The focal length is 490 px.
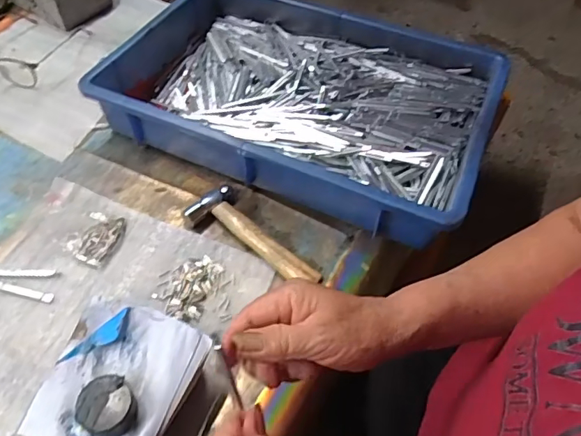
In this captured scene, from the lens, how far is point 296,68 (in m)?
0.614

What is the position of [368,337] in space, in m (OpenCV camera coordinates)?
(0.049, 0.073, 0.317)

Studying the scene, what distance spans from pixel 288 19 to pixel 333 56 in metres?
0.097

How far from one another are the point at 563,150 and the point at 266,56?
0.962 m

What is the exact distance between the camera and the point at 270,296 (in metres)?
0.329

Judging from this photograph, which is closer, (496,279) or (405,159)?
(496,279)

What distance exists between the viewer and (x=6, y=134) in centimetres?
57.2

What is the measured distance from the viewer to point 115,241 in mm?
492

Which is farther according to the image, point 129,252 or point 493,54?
point 493,54

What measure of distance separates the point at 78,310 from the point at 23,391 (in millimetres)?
77

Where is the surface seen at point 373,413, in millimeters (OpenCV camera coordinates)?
(80, 188, 500)

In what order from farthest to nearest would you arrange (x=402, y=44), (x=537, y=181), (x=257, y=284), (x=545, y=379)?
(x=537, y=181) → (x=402, y=44) → (x=257, y=284) → (x=545, y=379)

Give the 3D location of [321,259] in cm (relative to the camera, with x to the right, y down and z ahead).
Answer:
(3.0, 4.0, 49.7)

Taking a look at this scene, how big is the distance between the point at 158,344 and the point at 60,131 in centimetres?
32.6

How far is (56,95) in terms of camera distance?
606 millimetres

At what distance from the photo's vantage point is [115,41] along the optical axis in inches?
26.11

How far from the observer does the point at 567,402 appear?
245mm

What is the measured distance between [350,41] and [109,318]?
44.9cm

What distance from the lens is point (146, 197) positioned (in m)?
0.534

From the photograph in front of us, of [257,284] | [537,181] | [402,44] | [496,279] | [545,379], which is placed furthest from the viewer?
[537,181]

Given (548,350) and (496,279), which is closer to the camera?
(548,350)

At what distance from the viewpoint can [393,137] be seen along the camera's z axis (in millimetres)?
538

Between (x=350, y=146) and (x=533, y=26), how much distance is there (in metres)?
1.251
